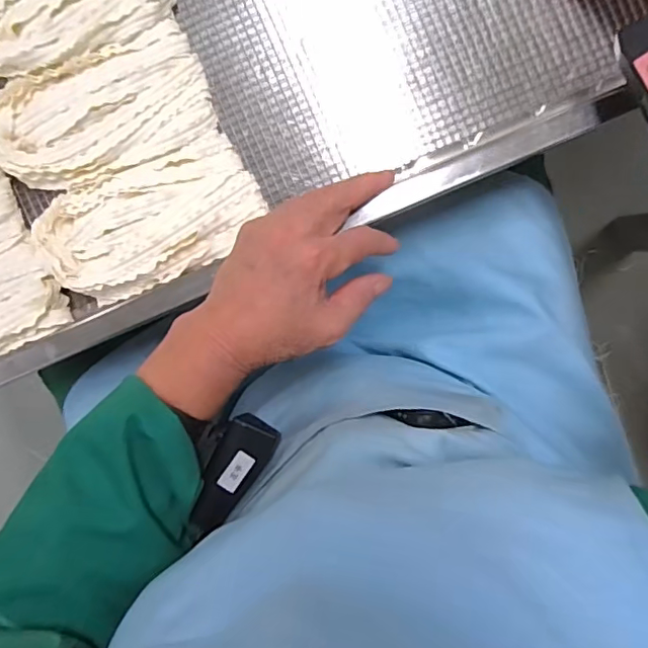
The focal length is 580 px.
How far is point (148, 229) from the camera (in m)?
0.395
